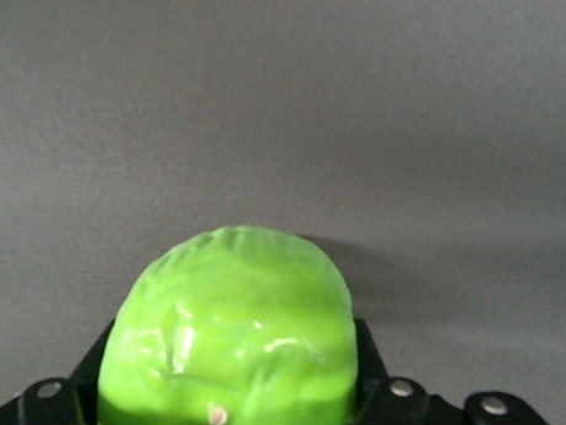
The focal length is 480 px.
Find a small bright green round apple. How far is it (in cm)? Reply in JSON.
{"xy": [229, 363], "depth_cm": 10.4}
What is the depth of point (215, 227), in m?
0.181
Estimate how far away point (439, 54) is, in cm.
17.9
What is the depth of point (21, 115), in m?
0.185
